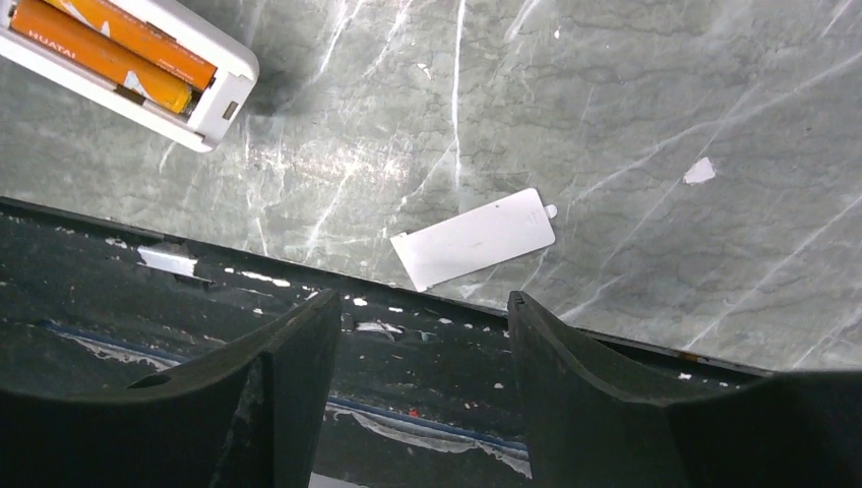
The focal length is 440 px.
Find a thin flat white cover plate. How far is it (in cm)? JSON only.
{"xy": [475, 241], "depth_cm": 17.8}
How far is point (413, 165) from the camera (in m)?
0.170
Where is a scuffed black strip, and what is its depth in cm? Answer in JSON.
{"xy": [121, 295], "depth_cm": 22.0}
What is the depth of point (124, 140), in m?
0.187
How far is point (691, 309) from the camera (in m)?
0.174
